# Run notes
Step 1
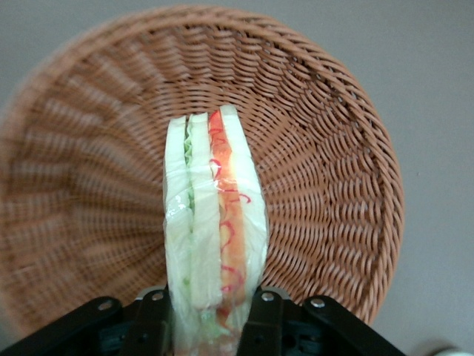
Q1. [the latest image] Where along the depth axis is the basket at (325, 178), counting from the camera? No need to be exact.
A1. 10 inches.

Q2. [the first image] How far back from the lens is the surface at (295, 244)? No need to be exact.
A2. 10 inches.

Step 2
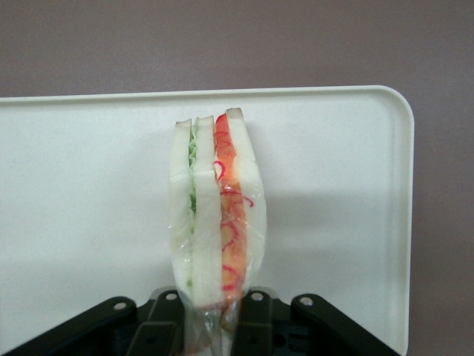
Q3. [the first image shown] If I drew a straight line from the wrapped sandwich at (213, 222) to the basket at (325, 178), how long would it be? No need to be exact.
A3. 6 inches.

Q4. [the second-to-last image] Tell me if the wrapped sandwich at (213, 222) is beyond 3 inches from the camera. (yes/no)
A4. Yes.

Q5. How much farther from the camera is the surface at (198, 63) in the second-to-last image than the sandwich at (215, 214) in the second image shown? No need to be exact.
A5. 3 inches.

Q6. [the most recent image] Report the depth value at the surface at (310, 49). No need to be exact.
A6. 9 inches.

